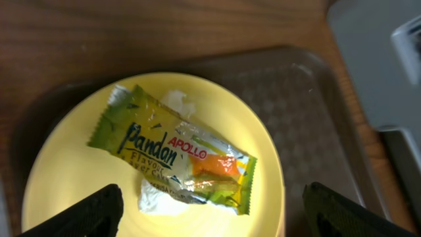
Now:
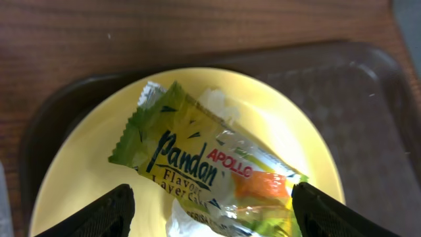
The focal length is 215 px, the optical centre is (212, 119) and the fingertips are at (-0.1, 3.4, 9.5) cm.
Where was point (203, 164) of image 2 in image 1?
[164, 149]
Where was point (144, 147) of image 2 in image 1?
[114, 135]
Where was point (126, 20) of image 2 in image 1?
[97, 33]
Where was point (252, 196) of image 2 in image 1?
[207, 173]
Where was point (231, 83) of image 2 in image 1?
[188, 84]
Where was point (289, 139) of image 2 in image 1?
[238, 128]
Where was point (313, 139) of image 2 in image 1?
[257, 127]
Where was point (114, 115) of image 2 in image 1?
[90, 112]
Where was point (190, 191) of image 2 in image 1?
[153, 168]
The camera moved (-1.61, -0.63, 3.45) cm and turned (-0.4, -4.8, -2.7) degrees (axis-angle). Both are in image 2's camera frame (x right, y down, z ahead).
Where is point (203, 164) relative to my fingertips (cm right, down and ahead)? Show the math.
In image 1: (164, 149)
Lens distortion: small
Corrected for the turn = (164, 149) rotated by (0.4, 4.8, 2.7) degrees = (181, 145)
Shift in x = 181 - 203 = -22 px
Pixels from centre = 181 - 212 = -31 px
Depth = (focal length × move right - pixels from centre × move ahead) / shift = (215 × (-1.61) - (-31) × 3.45) / (-22) = (-346.15 - (-106.95)) / (-22) = -239.2 / (-22) = 10.9 cm
Right of the camera = (x - centre x) × depth / focal length = (203 - 212) × 10.9 / 215 = -0.5 cm
Down from the camera = (y - centre y) × depth / focal length = (164 - 119) × 10.9 / 215 = 2.3 cm
Offset = (right, down, depth) - fingertips = (-0.5, 2.3, 10.9) - (-0.1, 3.4, 9.5) = (-0.4, -1.1, 1.4) cm
Between the fingers? no
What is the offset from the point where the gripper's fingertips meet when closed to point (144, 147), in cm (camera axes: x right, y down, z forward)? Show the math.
In image 1: (114, 135)
Lens distortion: small
Corrected for the turn = (114, 135) rotated by (0.4, 4.8, 2.7) degrees = (134, 129)
Shift in y = 129 - 147 = -18 px
Pixels from centre = 129 - 119 = 10 px
Depth = (focal length × move down - pixels from centre × move ahead) / shift = (215 × (-0.63) - 10 × 3.45) / (-18) = (-135.45 - 34.5) / (-18) = -169.95 / (-18) = 9.4 cm
Right of the camera = (x - centre x) × depth / focal length = (144 - 212) × 9.4 / 215 = -3.0 cm
Down from the camera = (y - centre y) × depth / focal length = (147 - 119) × 9.4 / 215 = 1.2 cm
Offset = (right, down, depth) - fingertips = (-3.0, 1.2, 9.4) - (-0.1, 3.4, 9.5) = (-2.9, -2.2, -0.1) cm
Between the fingers? no
